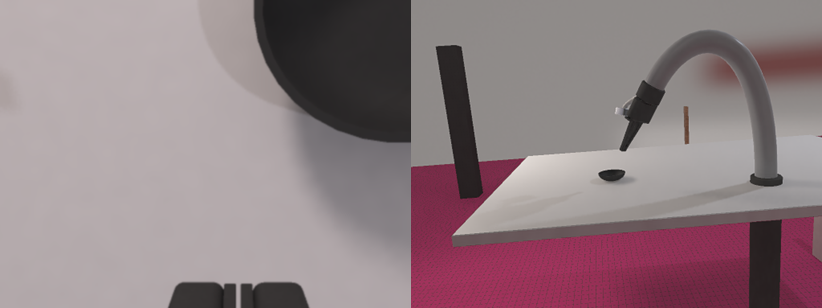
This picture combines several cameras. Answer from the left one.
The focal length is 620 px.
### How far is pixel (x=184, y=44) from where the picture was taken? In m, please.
About 0.232 m.

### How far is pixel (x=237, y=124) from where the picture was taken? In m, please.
About 0.223 m.

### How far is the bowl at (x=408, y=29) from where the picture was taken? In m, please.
About 0.207 m.

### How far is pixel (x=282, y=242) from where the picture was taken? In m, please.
About 0.213 m.

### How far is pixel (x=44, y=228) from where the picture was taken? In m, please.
About 0.238 m.

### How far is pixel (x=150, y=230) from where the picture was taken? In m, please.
About 0.226 m.

